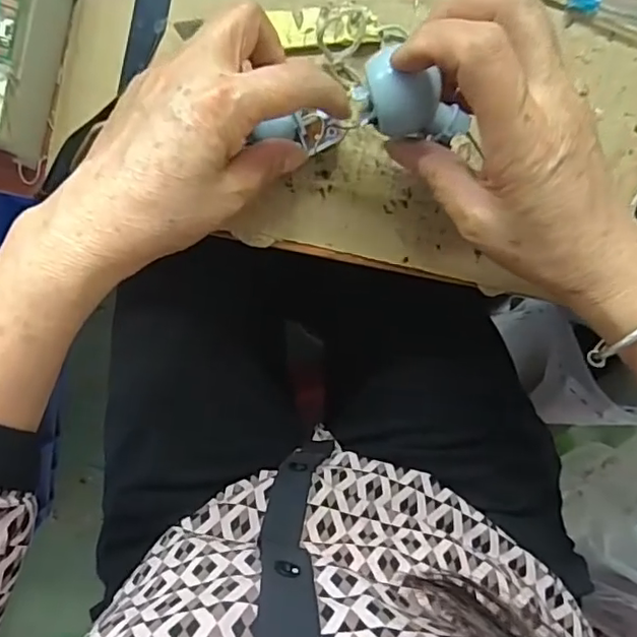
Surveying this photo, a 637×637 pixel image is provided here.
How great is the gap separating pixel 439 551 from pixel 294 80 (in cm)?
25.6

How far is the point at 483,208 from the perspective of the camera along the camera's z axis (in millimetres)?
256

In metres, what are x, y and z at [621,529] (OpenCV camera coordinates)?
(0.300, 0.210, 0.588)

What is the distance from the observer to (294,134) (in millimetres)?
305

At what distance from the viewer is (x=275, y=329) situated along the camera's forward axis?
435mm

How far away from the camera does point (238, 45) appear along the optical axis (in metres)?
0.261

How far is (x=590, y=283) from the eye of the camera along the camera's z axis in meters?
0.256

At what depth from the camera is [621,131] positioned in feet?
1.085

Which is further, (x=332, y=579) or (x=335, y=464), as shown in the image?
(x=335, y=464)

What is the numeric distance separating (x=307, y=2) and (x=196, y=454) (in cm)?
28.1

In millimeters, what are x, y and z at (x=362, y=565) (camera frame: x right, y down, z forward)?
(23, 132, 310)

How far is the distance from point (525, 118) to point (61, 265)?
18.8 cm

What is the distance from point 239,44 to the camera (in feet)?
0.857

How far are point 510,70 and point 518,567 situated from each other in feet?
0.942

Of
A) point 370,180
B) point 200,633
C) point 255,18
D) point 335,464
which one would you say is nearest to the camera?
point 200,633

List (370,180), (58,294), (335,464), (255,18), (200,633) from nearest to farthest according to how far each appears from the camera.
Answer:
(200,633) < (58,294) < (255,18) < (370,180) < (335,464)

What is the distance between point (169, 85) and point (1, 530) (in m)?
0.211

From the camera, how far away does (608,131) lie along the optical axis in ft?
1.088

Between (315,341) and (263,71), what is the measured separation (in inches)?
10.70

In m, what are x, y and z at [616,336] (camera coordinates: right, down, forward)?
(0.130, 0.008, 0.263)

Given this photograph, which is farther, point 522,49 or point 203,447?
point 203,447

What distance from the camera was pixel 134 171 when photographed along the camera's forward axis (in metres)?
0.241

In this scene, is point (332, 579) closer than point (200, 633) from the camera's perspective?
No
